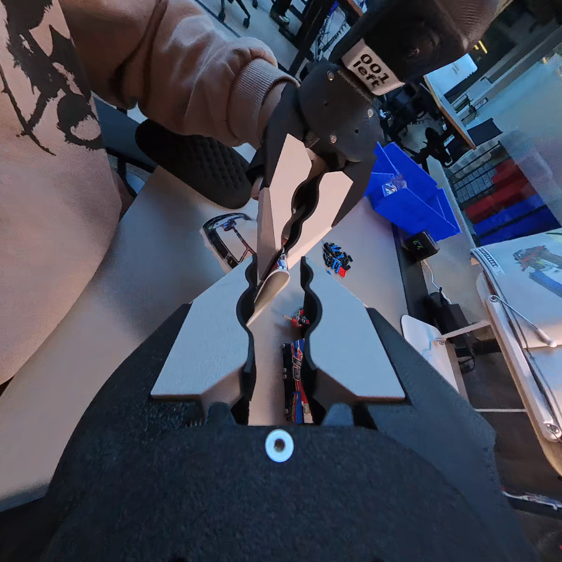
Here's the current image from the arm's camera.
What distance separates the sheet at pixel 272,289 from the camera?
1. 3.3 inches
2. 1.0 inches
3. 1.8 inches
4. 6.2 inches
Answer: 4
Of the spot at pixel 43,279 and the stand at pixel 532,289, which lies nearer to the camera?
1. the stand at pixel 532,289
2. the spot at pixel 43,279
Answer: 2
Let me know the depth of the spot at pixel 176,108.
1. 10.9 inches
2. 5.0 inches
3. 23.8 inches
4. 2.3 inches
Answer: 1
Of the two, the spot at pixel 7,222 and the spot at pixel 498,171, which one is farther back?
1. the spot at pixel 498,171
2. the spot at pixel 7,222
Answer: 1
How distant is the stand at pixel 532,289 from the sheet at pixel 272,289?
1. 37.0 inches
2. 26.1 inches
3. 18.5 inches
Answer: 3
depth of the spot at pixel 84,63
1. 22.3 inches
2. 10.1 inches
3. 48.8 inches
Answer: 2
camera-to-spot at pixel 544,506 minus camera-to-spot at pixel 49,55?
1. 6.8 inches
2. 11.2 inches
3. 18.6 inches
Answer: 1
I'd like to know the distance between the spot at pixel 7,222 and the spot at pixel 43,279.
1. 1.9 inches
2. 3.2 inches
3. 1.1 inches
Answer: 1
